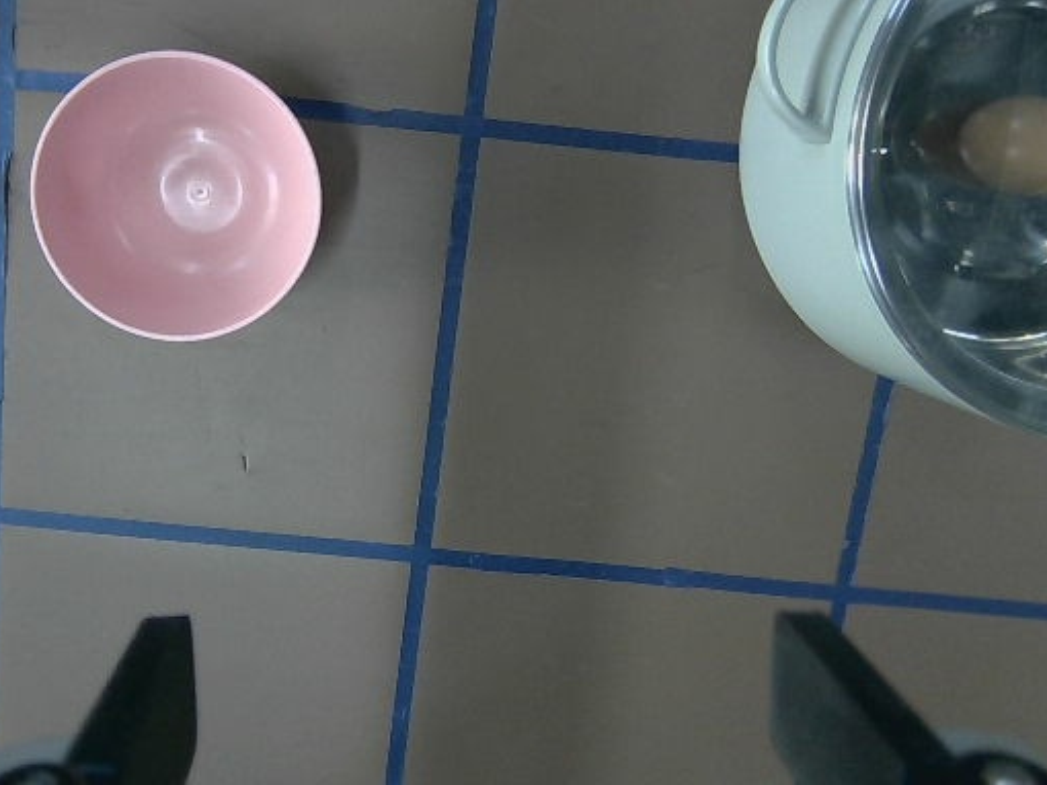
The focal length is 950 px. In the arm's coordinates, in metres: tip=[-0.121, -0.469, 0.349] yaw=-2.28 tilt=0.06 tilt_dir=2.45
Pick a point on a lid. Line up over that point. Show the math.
Lid: at (953, 173)
Where the gripper would land: (426, 294)
Error right in the image: about 0.246 m
Error up in the image: about 0.063 m
Image right, in the arm's axes = (cos(yaw), sin(yaw)) = (cos(-2.28), sin(-2.28)) = (-0.651, -0.759)
Image up, in the arm's axes = (-sin(yaw), cos(yaw)) = (0.759, -0.651)
Move = error right * image right + error up * image up = 0.246 * (-0.651, -0.759) + 0.063 * (0.759, -0.651) = (-0.112, -0.228) m
Target = tip + move = (-0.121, -0.469) + (-0.112, -0.228) = (-0.233, -0.697) m
Length of the move = sqrt((-0.112)^2 + (-0.228)^2) = 0.254 m
Lined up before the move (within 0.02 m)? 0.254 >= 0.02, so no
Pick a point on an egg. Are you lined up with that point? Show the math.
Egg: at (1006, 136)
Where the gripper would land: (426, 294)
Error right in the image: about 0.260 m
Error up in the image: about 0.081 m
Image right, in the arm's axes = (cos(yaw), sin(yaw)) = (cos(-2.28), sin(-2.28)) = (-0.651, -0.759)
Image up, in the arm's axes = (-sin(yaw), cos(yaw)) = (0.759, -0.651)
Move = error right * image right + error up * image up = 0.260 * (-0.651, -0.759) + 0.081 * (0.759, -0.651) = (-0.108, -0.250) m
Target = tip + move = (-0.121, -0.469) + (-0.108, -0.250) = (-0.229, -0.719) m
Length of the move = sqrt((-0.108)^2 + (-0.250)^2) = 0.272 m
Lined up (within 0.02 m)? 0.272 >= 0.02, so no
